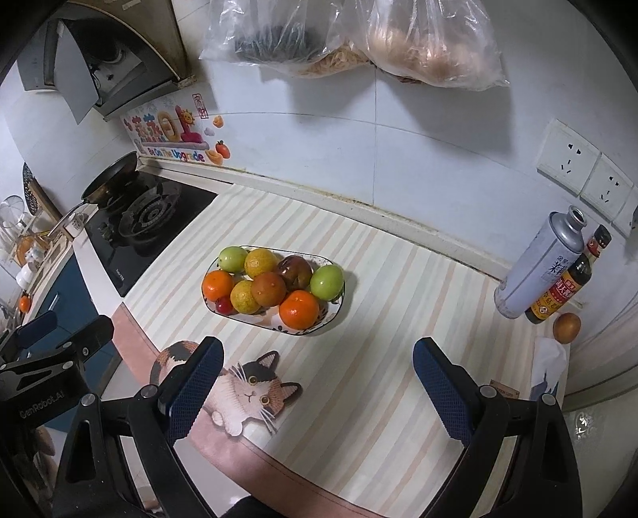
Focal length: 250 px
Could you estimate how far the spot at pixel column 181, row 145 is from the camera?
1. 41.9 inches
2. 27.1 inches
2.

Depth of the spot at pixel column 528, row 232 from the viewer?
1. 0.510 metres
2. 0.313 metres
2.

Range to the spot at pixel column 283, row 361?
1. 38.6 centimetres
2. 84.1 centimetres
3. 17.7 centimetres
1.

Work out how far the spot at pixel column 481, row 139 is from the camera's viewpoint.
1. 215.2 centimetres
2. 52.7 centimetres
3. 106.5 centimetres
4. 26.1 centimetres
4.

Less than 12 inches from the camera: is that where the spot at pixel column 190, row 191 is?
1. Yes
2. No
2.

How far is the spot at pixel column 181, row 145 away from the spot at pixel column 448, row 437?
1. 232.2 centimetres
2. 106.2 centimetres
2.

